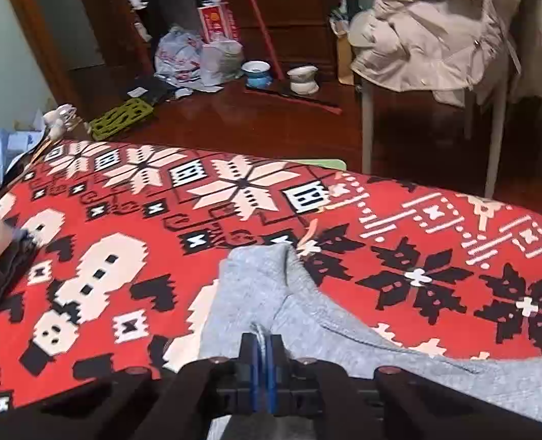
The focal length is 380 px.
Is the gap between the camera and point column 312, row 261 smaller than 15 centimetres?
No
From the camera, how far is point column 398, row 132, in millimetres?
1267 millimetres
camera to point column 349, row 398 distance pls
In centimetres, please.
7.1 centimetres
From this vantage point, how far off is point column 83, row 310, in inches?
10.4 inches
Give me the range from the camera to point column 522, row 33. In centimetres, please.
59.0 centimetres
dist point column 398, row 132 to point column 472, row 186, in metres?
0.362 metres
